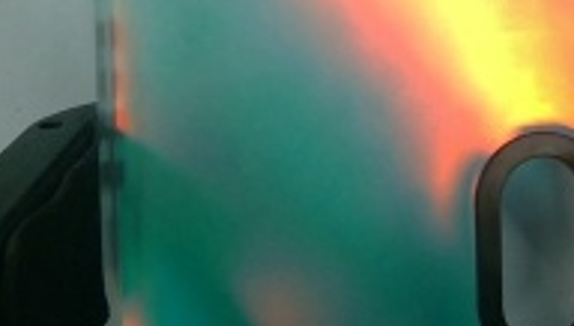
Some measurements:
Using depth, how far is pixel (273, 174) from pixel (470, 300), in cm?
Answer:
2.9 centimeters
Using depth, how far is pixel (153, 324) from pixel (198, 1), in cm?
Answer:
4.1 centimeters
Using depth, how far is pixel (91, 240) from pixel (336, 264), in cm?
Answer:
3.0 centimeters
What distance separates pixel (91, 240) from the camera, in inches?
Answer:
3.2 inches
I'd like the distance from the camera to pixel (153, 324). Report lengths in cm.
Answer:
8.3 centimeters
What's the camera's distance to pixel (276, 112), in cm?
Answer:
8.1 centimeters
